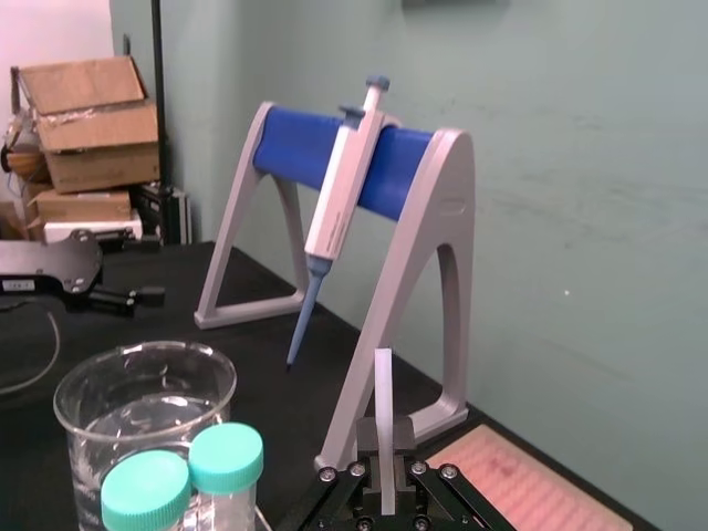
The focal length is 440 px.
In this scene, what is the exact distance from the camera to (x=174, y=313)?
22.41 inches

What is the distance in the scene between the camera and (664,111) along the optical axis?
0.515 meters

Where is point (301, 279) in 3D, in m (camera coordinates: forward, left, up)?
(0.614, 0.080, -0.010)

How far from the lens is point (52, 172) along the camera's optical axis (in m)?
1.566

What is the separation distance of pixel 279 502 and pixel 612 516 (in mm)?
227

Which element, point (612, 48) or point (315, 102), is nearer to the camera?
point (612, 48)

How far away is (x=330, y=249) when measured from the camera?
0.347 m

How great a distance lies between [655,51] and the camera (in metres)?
0.513

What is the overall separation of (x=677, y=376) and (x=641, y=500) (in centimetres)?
19.4

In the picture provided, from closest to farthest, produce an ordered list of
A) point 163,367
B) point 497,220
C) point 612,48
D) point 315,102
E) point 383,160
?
point 163,367
point 383,160
point 612,48
point 497,220
point 315,102

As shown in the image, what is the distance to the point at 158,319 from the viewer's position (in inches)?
21.63

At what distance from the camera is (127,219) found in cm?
166.7

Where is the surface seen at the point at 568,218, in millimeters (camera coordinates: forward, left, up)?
(619, -299, 77)

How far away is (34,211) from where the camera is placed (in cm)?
160.3

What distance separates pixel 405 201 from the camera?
0.308 metres

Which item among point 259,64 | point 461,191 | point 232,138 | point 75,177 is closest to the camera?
point 461,191

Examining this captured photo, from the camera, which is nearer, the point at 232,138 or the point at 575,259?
the point at 575,259

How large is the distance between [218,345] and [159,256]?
31.6 centimetres

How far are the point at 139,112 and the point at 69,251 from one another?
148.8 centimetres

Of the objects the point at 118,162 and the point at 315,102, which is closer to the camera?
the point at 315,102

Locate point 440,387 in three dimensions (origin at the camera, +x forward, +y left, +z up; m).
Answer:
(0.478, -0.090, -0.126)

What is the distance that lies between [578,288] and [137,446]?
0.595 metres

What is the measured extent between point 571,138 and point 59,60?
8.007 ft
